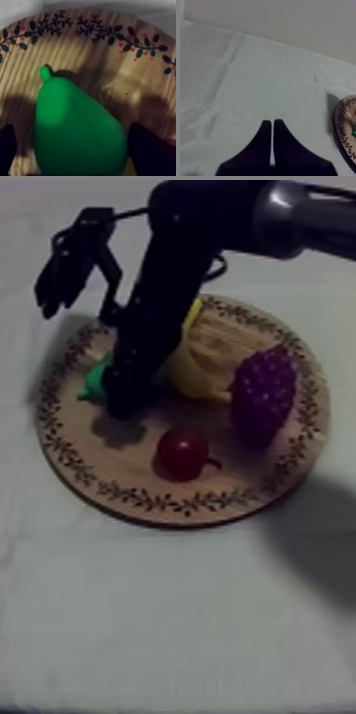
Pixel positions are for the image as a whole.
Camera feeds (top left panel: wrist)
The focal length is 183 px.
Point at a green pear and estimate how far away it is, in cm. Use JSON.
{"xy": [76, 129], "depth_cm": 9.6}
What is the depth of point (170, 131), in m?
0.143
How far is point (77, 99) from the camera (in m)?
0.107
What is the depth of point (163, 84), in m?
0.139
